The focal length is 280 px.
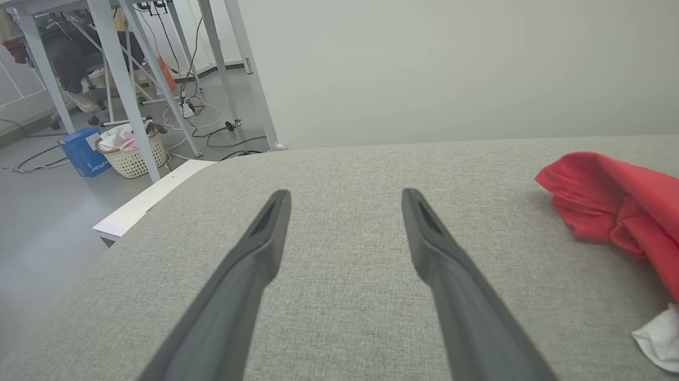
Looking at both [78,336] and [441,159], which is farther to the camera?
[441,159]

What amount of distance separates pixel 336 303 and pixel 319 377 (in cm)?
4.7

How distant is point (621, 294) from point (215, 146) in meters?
1.476

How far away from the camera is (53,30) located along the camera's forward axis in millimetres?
1560

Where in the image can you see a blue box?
(84,151)

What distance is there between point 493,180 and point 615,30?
41.1cm

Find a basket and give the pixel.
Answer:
(133, 153)

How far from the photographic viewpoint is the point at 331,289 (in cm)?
21.0

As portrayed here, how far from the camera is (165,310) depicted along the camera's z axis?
22.1cm

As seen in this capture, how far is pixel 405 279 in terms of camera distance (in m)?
0.207

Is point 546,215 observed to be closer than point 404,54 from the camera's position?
Yes

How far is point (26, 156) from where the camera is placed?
67.23 inches

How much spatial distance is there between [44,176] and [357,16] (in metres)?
1.918

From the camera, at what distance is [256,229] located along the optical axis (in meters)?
0.086

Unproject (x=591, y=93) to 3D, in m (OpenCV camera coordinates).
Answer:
(0.456, -0.175, 0.493)

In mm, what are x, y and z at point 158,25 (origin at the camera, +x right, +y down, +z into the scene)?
(-1503, -1381, 2214)

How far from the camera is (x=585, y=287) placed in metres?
0.182

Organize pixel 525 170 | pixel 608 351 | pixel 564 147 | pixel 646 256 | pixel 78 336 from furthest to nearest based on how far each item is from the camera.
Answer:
pixel 564 147, pixel 525 170, pixel 78 336, pixel 646 256, pixel 608 351

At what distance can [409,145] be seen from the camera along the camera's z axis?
0.397 metres
